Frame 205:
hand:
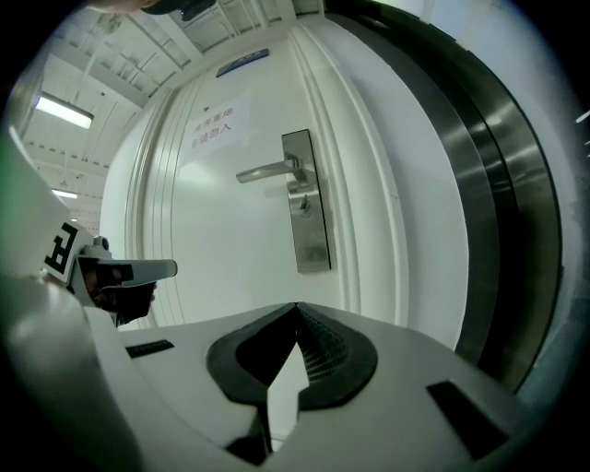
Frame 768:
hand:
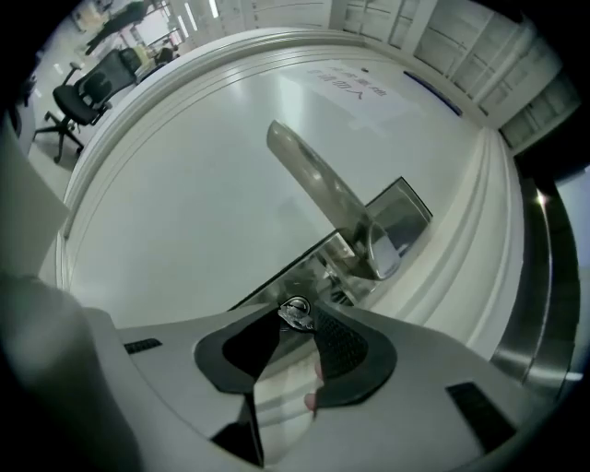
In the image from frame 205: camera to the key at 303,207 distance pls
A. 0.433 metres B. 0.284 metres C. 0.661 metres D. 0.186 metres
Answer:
B
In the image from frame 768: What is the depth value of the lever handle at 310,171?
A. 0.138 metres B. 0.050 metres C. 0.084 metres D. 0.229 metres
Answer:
C
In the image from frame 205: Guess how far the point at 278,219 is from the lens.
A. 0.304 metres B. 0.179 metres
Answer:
A
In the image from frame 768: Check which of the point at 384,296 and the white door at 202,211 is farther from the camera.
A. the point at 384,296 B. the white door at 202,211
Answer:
B
